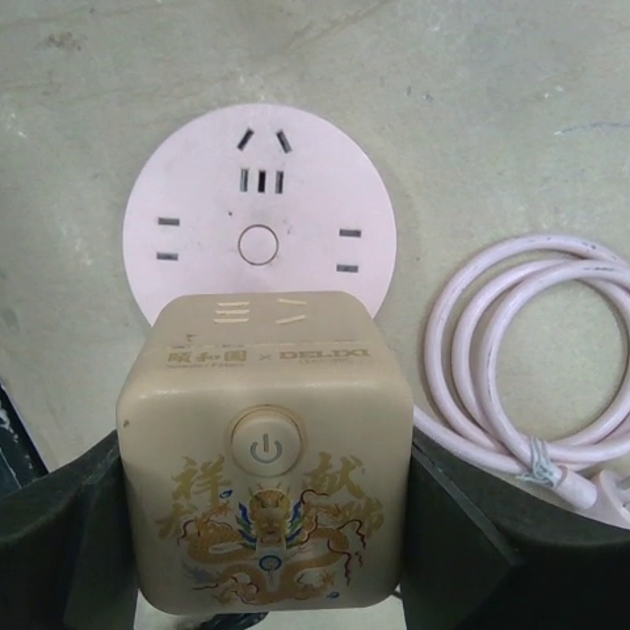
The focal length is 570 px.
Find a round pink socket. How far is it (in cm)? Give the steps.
Location: (260, 215)
Opposite edges: (125, 215), (391, 206)
Apparent size = sqrt((391 - 125)**2 + (215 - 206)**2) = 266 px
Real size ~ 9.7 cm
Depth = focal length * real size / apparent size = 570 * 9.7 / 266 = 20.8 cm
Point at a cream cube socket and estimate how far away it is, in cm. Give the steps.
Location: (264, 414)
Opposite edges: (122, 457), (409, 448)
Apparent size = sqrt((409 - 122)**2 + (457 - 448)**2) = 287 px
Real size ~ 5.2 cm
Depth = focal length * real size / apparent size = 570 * 5.2 / 287 = 10.3 cm
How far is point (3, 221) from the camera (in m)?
0.239
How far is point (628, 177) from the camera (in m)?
0.228
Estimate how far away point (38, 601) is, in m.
0.067
